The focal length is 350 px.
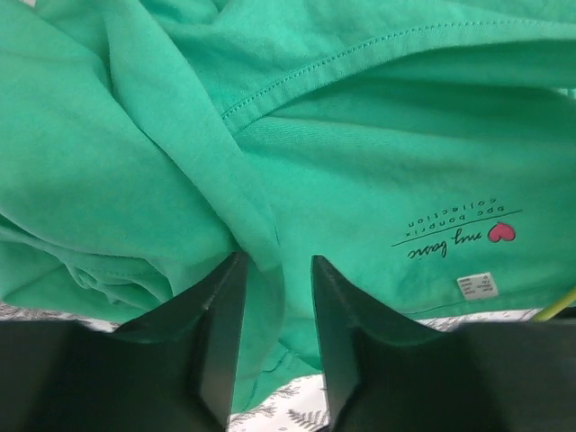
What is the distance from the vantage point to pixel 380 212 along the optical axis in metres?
0.175

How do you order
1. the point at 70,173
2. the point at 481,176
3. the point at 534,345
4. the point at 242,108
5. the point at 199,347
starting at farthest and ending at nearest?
the point at 481,176 → the point at 242,108 → the point at 70,173 → the point at 199,347 → the point at 534,345

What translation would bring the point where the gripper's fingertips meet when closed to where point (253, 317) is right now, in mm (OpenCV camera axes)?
(-11, 27, 14)

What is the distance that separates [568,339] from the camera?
1.29 inches

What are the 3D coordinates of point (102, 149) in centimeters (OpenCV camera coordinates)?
(-6.3, -2.4, 12.3)

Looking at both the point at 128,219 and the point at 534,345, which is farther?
the point at 128,219

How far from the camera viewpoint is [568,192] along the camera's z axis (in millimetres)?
161

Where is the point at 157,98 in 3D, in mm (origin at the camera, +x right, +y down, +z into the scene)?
(-44, -43, 125)

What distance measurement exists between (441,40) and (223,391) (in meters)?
0.136

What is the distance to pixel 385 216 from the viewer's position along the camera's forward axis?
17.7 cm

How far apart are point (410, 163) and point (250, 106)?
78 millimetres

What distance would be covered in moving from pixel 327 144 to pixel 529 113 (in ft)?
0.293

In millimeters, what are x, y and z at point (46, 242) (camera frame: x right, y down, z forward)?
(-97, 10, 145)

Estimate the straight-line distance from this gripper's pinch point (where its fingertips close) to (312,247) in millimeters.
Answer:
31

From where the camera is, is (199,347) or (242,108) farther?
(242,108)

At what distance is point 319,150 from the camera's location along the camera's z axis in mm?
157

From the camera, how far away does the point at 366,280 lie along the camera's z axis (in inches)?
7.39

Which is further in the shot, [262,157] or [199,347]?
[262,157]

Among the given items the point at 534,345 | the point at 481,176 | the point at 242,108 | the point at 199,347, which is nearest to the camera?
the point at 534,345

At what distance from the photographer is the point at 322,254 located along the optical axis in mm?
178

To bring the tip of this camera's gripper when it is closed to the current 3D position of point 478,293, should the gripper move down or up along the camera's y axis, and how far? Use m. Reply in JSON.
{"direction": "down", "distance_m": 0.022}

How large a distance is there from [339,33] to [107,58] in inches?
3.45

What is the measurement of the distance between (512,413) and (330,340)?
0.232 ft

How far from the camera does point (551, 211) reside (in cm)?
16.6

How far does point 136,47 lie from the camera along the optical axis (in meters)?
0.125

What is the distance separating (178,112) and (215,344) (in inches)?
3.21

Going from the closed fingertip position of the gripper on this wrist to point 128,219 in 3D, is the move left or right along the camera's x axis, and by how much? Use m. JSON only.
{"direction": "left", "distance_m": 0.056}
